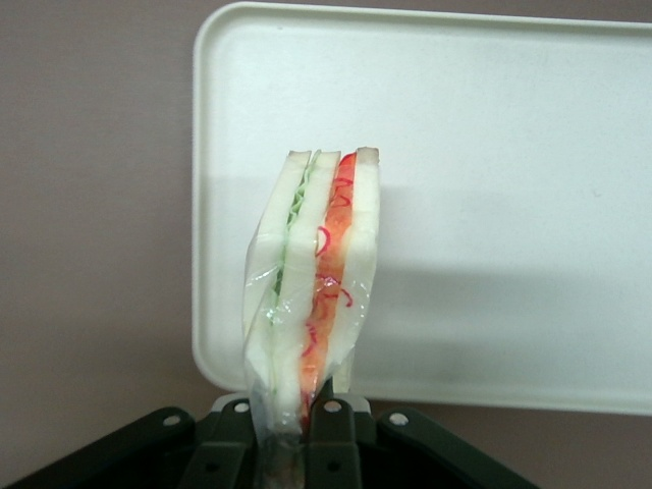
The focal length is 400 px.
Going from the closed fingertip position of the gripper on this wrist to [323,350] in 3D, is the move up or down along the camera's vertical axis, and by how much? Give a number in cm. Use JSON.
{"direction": "up", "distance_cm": 1.9}

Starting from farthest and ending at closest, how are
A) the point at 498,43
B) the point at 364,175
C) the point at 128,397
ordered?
1. the point at 128,397
2. the point at 498,43
3. the point at 364,175

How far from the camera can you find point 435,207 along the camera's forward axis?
275mm

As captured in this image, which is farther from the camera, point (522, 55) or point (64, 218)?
point (64, 218)

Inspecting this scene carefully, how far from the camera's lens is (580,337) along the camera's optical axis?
28.8cm

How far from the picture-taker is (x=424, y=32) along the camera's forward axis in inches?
10.15

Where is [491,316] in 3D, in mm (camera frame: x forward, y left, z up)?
(287, -118, -48)

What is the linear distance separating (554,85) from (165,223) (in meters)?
0.284

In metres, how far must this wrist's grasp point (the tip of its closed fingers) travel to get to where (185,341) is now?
0.167

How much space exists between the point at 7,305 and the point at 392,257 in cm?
29.1

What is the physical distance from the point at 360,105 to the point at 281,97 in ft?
0.175

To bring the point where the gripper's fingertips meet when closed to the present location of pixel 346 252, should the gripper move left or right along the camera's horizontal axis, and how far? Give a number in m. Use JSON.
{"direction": "right", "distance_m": 0.018}

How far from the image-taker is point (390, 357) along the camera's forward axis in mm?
294

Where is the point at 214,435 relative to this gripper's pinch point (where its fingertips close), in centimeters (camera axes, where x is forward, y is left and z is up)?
(-5.9, 1.8, 0.3)

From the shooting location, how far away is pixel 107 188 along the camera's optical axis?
0.924 feet

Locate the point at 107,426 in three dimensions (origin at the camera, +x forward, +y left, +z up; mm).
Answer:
(311, 176, -140)

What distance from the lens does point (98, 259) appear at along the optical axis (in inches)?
11.42

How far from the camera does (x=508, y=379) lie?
11.59 inches

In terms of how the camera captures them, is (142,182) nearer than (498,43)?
No

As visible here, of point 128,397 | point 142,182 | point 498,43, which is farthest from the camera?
point 128,397

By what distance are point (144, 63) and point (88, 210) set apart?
4.36 inches

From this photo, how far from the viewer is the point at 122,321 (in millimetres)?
297

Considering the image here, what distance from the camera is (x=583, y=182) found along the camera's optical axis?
270 millimetres

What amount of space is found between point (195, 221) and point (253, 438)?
20.1cm

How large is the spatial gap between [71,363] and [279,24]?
292 mm

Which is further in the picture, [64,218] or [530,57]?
[64,218]

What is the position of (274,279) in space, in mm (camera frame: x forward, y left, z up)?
(134, 18, -10)
